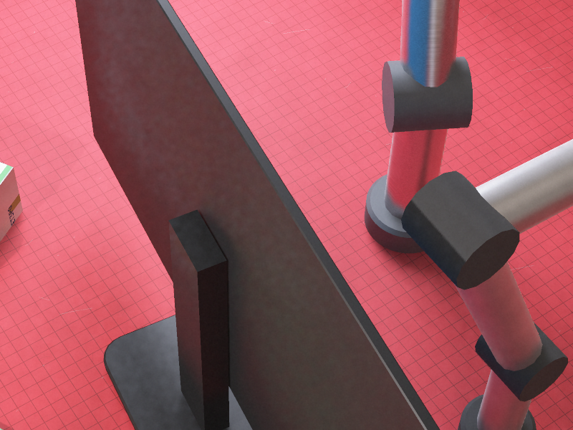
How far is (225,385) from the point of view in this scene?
1.18 m

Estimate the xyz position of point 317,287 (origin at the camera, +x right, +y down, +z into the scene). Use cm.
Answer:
(2.0, 4.6, 84.6)

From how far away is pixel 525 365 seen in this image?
109.1 centimetres

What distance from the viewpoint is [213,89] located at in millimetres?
907

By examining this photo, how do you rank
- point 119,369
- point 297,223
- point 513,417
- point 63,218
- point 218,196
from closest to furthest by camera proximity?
point 297,223
point 218,196
point 513,417
point 119,369
point 63,218

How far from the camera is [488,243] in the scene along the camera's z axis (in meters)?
0.85

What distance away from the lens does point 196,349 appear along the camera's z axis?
113.1cm

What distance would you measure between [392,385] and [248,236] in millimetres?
215

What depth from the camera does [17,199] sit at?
1382 mm

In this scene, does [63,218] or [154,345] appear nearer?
[154,345]

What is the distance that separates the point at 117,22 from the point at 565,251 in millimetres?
559

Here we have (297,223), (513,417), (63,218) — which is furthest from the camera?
(63,218)

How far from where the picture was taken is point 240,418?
49.29 inches

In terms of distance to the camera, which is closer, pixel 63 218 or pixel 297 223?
pixel 297 223

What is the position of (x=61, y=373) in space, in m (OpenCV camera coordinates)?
(-0.218, 0.153, 1.288)

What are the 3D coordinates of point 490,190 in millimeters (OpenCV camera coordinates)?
(135, -16, 879)

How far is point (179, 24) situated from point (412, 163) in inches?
16.17

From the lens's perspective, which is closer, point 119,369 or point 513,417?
point 513,417

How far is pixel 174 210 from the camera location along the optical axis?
1.14 m

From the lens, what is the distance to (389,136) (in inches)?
58.29

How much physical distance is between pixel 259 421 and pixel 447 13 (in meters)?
0.39

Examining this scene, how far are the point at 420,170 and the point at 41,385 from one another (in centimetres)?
42.2

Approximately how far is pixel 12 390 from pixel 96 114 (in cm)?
28.0
